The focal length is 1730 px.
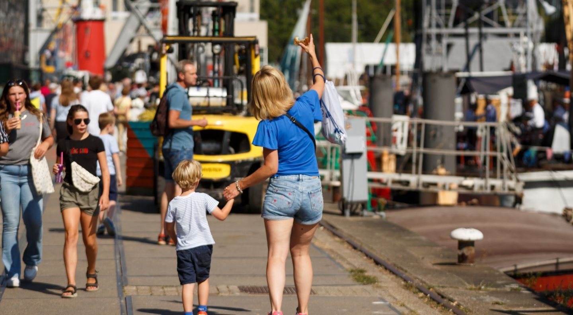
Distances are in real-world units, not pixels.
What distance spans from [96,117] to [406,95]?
110 feet

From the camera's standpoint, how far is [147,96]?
155 ft

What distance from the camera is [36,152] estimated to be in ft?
48.8

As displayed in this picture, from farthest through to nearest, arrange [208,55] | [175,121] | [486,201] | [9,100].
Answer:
[208,55] → [486,201] → [175,121] → [9,100]

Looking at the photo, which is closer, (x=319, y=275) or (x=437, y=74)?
(x=319, y=275)

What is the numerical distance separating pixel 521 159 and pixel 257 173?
30189mm

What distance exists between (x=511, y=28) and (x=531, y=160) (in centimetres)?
3000

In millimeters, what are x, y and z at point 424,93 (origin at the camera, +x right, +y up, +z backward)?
(3061, 1423, -38209)

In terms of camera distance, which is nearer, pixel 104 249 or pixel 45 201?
pixel 104 249

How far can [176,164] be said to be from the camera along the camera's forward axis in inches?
746

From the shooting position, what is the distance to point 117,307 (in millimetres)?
13815

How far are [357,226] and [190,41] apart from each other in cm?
391

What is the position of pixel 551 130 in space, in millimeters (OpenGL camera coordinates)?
(6245, 642, -40645)

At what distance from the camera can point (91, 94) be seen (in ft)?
98.6

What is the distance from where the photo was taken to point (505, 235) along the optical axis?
85.6 ft

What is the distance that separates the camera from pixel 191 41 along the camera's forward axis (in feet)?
84.2

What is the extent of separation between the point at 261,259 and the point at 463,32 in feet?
184

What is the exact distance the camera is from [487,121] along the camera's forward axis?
4247cm

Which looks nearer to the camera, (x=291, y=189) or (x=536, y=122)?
(x=291, y=189)

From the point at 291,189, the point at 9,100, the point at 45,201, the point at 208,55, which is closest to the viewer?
the point at 291,189

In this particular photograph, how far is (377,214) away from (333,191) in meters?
4.31

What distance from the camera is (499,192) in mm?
32333

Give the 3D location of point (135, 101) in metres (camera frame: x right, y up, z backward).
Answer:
(-4.02, 1.49, -46.00)
